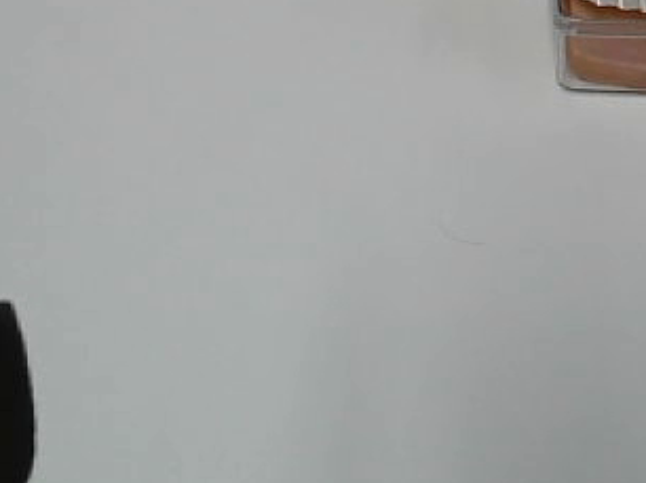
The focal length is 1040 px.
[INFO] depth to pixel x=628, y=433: 37.1 centimetres
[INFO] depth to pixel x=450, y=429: 37.7 centimetres
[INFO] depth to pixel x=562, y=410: 37.7 centimetres
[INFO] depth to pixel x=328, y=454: 37.6 centimetres
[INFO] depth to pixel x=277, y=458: 37.7 centimetres
